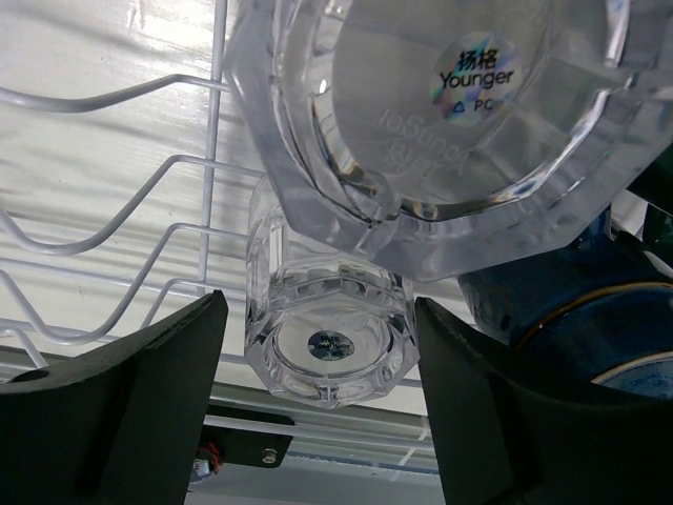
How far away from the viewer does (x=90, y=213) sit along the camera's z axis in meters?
0.200

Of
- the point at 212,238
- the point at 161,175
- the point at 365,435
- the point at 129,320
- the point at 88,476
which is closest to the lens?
the point at 88,476

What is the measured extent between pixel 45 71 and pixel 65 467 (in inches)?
6.21

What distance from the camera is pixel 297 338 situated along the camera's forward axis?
0.431 ft

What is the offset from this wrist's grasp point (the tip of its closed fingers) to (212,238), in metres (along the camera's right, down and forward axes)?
(-0.056, -0.026, 0.061)

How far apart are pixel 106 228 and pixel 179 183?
46mm

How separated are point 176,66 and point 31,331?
0.203 meters

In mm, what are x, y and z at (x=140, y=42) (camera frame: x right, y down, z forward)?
(-73, -79, 152)

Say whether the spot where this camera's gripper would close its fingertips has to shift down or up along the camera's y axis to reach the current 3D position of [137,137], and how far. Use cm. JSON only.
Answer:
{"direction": "up", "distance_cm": 6.8}

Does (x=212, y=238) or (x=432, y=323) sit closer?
(x=432, y=323)

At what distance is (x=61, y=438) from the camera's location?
0.062 metres

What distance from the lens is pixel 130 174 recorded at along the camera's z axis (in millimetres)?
187

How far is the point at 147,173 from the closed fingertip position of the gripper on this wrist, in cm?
10.3

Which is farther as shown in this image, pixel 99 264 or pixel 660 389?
pixel 99 264

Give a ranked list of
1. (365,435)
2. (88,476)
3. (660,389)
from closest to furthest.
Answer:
1. (88,476)
2. (660,389)
3. (365,435)

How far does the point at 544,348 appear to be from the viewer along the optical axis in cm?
11.8

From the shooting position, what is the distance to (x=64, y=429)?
2.46 inches

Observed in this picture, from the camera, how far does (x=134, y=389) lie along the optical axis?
0.084 m

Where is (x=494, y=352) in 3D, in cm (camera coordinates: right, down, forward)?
(3.6, 2.2, 9.3)

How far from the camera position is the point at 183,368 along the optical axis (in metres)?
0.110

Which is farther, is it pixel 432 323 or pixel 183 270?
pixel 183 270

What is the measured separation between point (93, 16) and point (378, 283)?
14.0 centimetres

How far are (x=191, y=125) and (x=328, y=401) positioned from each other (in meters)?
0.124

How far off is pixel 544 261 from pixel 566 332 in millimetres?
25

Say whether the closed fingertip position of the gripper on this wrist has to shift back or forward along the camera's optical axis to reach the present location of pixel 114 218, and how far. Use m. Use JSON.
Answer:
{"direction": "forward", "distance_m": 0.050}

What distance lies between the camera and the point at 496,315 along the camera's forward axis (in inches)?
5.41

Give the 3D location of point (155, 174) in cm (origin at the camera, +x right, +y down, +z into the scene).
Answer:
(-8.2, -3.7, 18.7)
